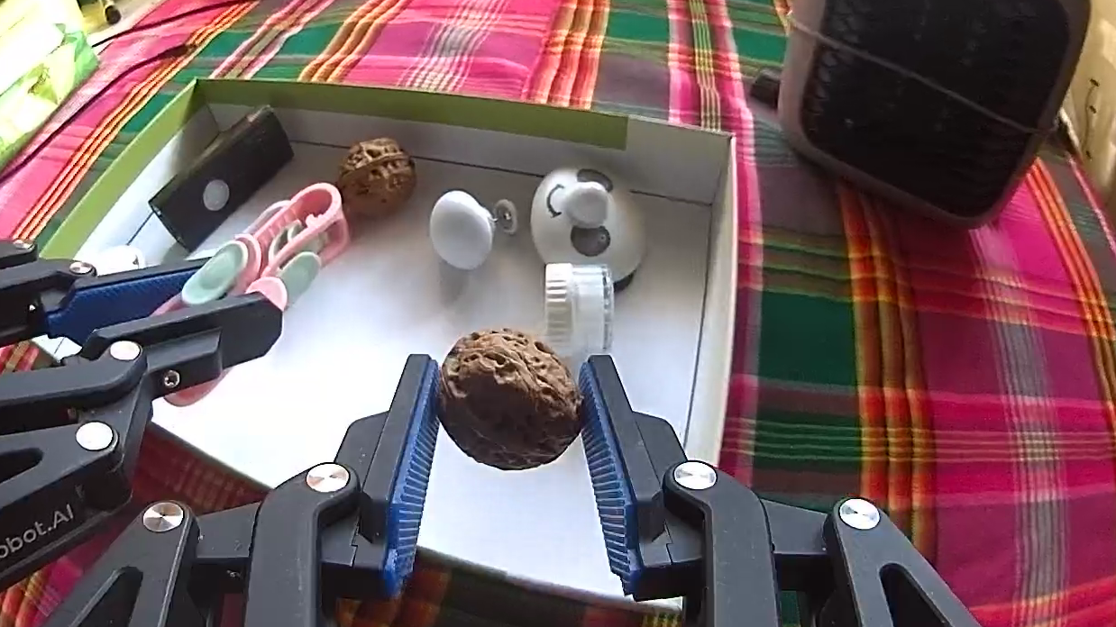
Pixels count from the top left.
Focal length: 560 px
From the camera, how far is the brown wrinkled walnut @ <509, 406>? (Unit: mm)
100 millimetres.
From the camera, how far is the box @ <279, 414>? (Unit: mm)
155 millimetres.
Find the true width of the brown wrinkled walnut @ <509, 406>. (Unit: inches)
1.1 inches.
